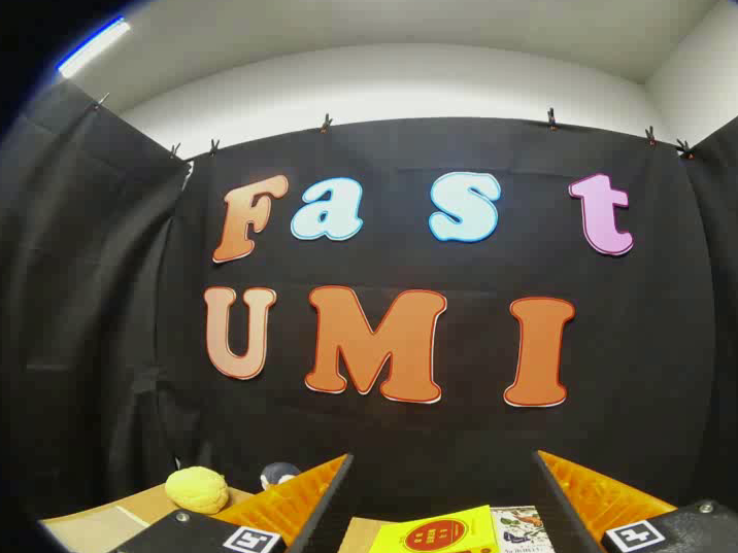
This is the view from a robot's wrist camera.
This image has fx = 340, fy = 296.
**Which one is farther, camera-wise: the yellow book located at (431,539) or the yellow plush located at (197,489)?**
the yellow plush

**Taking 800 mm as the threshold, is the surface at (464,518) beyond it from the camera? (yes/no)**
no

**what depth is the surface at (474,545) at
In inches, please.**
14.9 in

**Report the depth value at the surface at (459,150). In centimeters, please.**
97.1 cm

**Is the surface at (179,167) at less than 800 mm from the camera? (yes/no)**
no

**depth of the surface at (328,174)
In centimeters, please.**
108.0 cm

